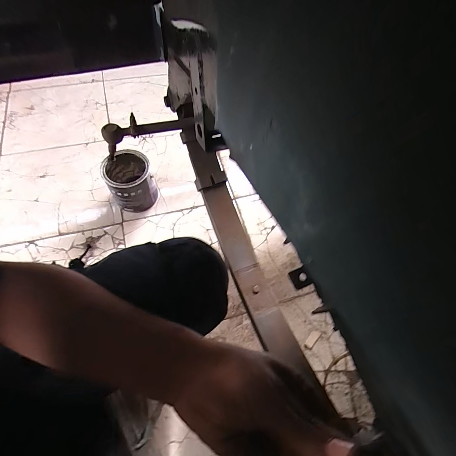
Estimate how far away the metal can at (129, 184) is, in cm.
88.3
